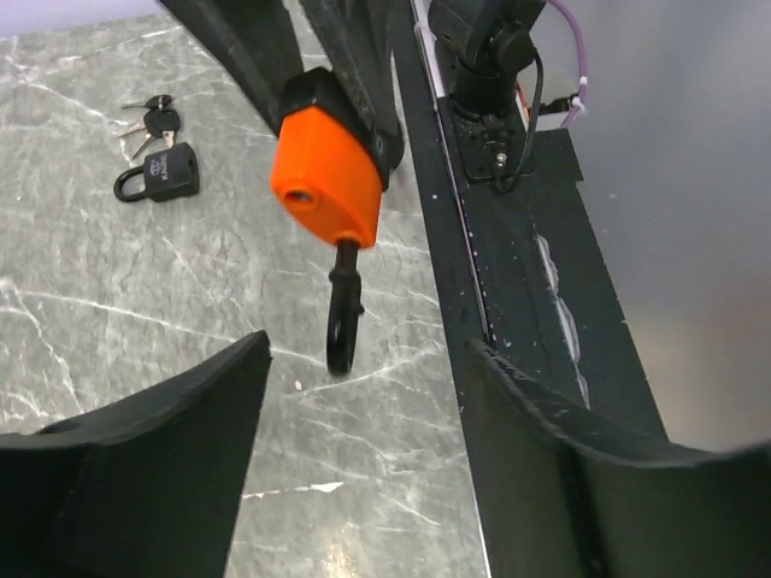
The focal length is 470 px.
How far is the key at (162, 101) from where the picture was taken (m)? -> 0.540 m
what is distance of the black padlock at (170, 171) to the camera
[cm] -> 47.7 cm
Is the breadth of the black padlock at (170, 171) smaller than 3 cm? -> no
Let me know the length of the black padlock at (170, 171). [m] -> 0.093 m
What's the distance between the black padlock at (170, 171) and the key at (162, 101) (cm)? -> 12.3 cm
